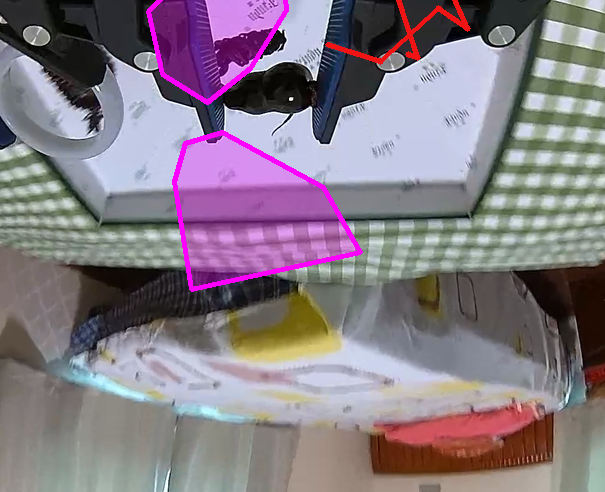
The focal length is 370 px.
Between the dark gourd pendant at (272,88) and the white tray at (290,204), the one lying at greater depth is the white tray.
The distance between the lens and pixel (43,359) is 130.6 cm.
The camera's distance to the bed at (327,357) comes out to 54.6 cm.
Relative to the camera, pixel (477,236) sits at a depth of 35.6 cm.
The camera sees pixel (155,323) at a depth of 85.2 cm.
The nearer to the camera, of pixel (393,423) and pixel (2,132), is pixel (2,132).
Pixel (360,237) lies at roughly 36.5 cm from the camera.
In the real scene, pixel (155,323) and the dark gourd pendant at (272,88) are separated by 85.6 cm, point to point.
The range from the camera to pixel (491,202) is 31.3 cm.
